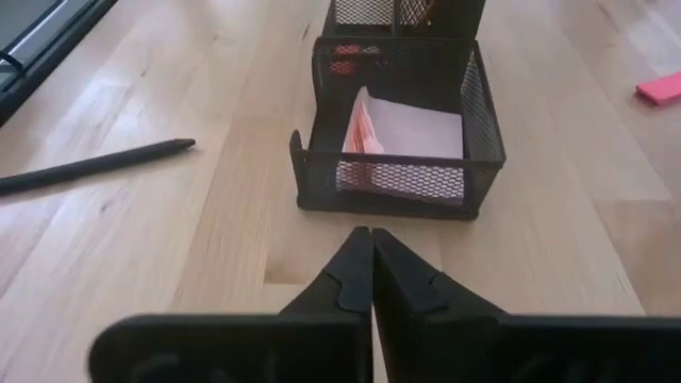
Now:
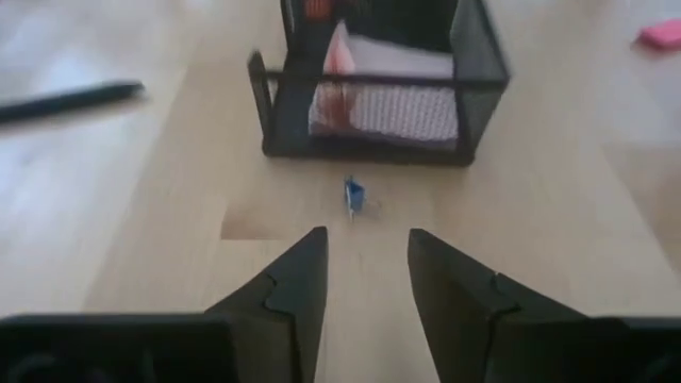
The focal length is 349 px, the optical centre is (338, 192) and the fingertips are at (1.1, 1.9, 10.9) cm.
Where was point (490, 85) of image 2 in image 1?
[489, 165]
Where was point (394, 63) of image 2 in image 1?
[411, 126]
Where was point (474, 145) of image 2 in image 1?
[478, 202]
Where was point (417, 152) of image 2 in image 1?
[429, 207]
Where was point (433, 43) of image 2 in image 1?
[445, 106]
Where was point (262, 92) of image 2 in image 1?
[299, 163]
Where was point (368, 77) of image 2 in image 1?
[385, 155]
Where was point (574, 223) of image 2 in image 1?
[563, 274]
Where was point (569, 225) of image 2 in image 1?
[559, 275]
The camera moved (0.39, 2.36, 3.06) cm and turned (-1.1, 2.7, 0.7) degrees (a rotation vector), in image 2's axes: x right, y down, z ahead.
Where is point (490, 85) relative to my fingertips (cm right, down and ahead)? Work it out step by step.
Same point in image 1: (489, 165)
Lens distortion: small
Without the rotation = (489, 165) rotated by (1.1, -2.7, -0.7) degrees = (470, 157)
Parallax in y = 157 - 85 = 72 px
Pixels from centre = 157 - 192 = -35 px
Depth = (focal length · move down - pixels from centre · move ahead) / parallax = (349 · 2.36 - (-35) · 3.06) / 72 = (823.64 - (-107.1)) / 72 = 930.74 / 72 = 12.9 cm
Right of the camera = (x - centre x) · depth / focal length = (490 - 338) · 12.9 / 349 = 5.6 cm
Down from the camera = (y - centre y) · depth / focal length = (85 - 192) · 12.9 / 349 = -4.0 cm
Offset = (right, down, depth) - fingertips = (5.6, -4.0, 12.9) - (1.1, 1.9, 10.9) = (4.5, -5.9, 2.0) cm
Between the fingers? no
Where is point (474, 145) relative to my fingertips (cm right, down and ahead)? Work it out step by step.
Same point in image 1: (478, 202)
Lens distortion: small
Without the rotation = (478, 202) rotated by (1.1, -2.7, -0.7) degrees = (459, 194)
Parallax in y = 194 - 145 = 49 px
Pixels from centre = 194 - 192 = 2 px
Depth = (focal length · move down - pixels from centre · move ahead) / parallax = (349 · 2.36 - 2 · 3.06) / 49 = (823.64 - 6.12) / 49 = 817.52 / 49 = 16.7 cm
Right of the camera = (x - centre x) · depth / focal length = (474 - 338) · 16.7 / 349 = 6.5 cm
Down from the camera = (y - centre y) · depth / focal length = (145 - 192) · 16.7 / 349 = -2.2 cm
Offset = (right, down, depth) - fingertips = (6.5, -2.2, 16.7) - (1.1, 1.9, 10.9) = (5.4, -4.1, 5.8) cm
Between the fingers? no
